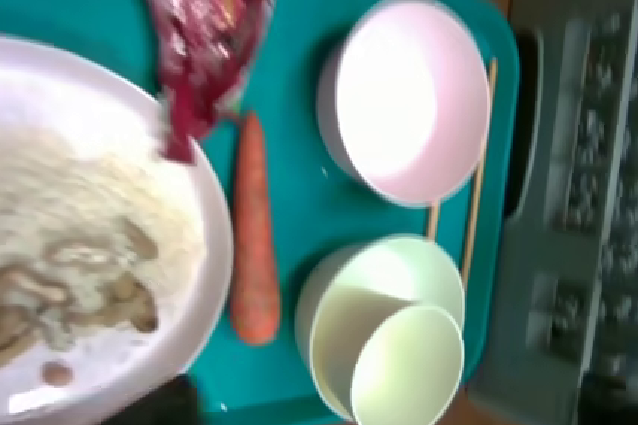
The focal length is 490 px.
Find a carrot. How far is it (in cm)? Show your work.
Location: (254, 294)
Edge pixels: (254, 115), (254, 345)
Size in pixels = 345 - 115 = 230 px
Actual size: about 12.7 cm
Depth = focal length * actual size / size in pixels = 490 * 12.7 / 230 = 27.1 cm
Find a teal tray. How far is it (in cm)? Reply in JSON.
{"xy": [67, 3], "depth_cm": 21.9}
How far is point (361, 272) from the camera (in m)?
0.319
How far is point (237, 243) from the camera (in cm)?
26.4
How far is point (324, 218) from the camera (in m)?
0.313
